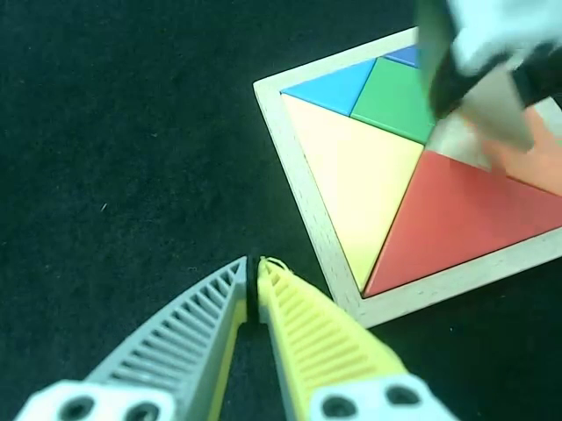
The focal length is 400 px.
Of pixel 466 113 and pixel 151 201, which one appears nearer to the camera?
pixel 466 113

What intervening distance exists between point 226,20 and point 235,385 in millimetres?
178

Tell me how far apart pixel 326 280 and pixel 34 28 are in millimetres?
211

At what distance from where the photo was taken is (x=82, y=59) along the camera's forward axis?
0.212 m

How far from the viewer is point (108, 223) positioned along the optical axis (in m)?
0.178

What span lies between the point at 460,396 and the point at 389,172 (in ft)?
0.297

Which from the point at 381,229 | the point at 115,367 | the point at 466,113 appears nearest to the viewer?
the point at 115,367

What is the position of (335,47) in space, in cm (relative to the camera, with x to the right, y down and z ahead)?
(3.3, -8.0, 20.2)

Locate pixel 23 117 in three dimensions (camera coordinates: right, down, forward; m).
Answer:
(-0.125, -0.045, 0.202)

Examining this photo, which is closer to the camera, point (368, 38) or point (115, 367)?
point (115, 367)

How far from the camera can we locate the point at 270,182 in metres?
0.179

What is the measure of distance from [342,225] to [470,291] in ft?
0.180

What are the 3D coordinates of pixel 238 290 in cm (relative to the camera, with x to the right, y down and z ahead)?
(-1.0, 2.6, 12.0)

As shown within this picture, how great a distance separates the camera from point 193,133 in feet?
0.627

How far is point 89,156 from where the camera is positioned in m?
0.191

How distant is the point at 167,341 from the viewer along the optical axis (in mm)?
93

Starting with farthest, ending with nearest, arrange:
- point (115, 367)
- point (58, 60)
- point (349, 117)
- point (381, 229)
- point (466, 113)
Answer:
1. point (58, 60)
2. point (349, 117)
3. point (381, 229)
4. point (466, 113)
5. point (115, 367)

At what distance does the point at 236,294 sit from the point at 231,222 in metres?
0.059

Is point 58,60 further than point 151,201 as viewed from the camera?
Yes

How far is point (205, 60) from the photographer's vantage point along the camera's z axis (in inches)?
8.10

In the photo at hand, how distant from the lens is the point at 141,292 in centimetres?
16.6

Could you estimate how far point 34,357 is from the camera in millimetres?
161

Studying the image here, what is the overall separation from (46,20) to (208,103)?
0.113 meters
